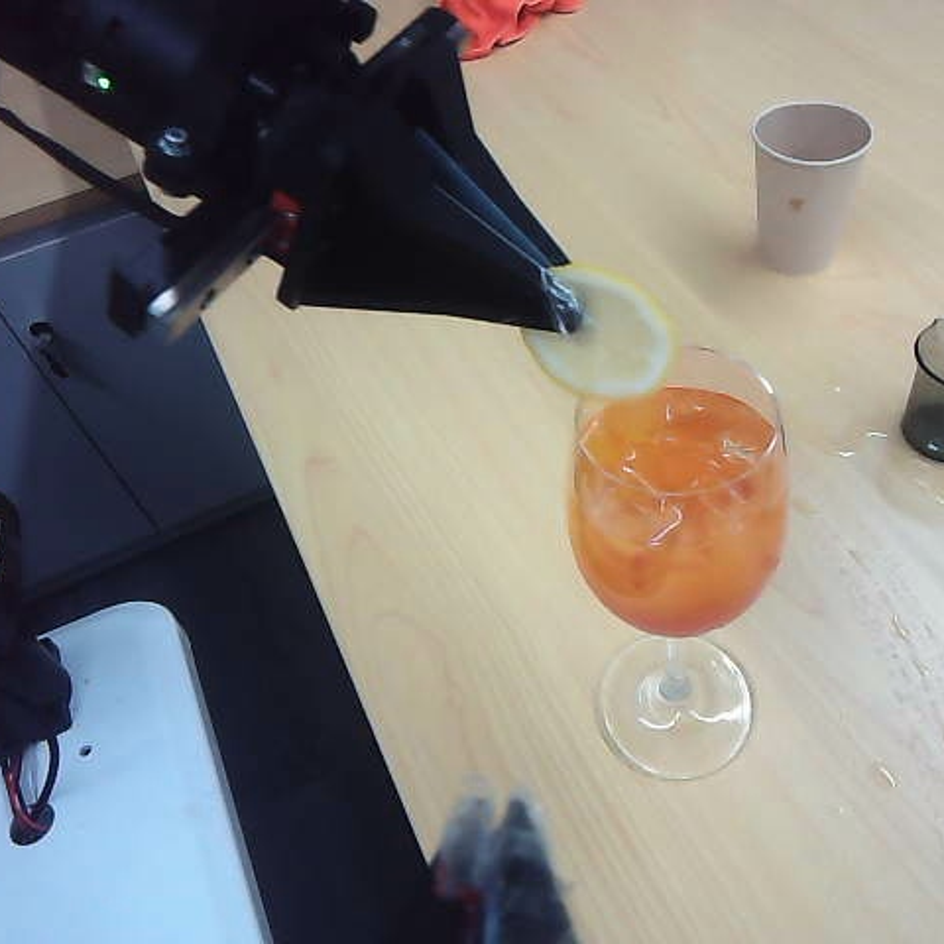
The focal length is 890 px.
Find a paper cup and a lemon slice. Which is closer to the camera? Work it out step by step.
Paper cup: pixel (811, 142), depth ~ 60.3 cm
Lemon slice: pixel (618, 354), depth ~ 26.5 cm
Comparison: 26.5 < 60.3
Closer: lemon slice
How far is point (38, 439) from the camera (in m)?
1.281
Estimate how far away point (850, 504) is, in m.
0.494
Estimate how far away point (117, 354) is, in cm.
124.9
